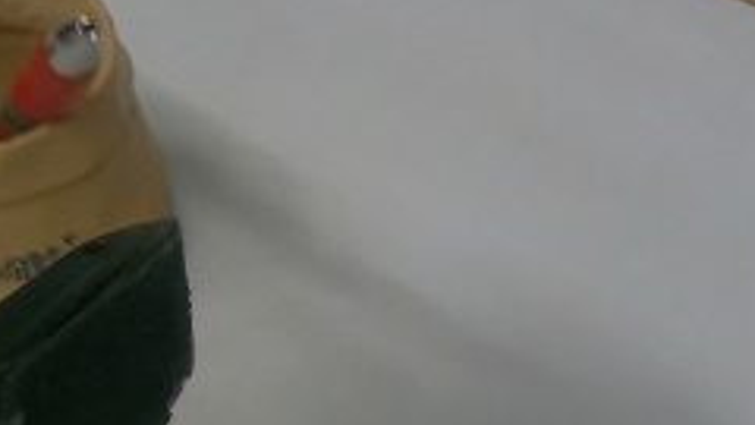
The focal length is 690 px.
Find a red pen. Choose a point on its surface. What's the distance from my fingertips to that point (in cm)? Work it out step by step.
Where the fingertips would meet: at (502, 250), depth ≈ 11.2 cm
Red pen: at (58, 70), depth ≈ 15.5 cm
Forward = object depth − fingertip depth = 15.5 − 11.2 = 4.3 cm
Right of the fingertips ≈ -9.8 cm
Down from the fingertips ≈ -3.8 cm
Distance = √(forward² + right² + down²) = √(4.3² + (-9.8)² + (-3.8)²) = 11.4 cm
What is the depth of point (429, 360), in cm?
21.8
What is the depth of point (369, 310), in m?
0.227
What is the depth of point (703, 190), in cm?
26.8
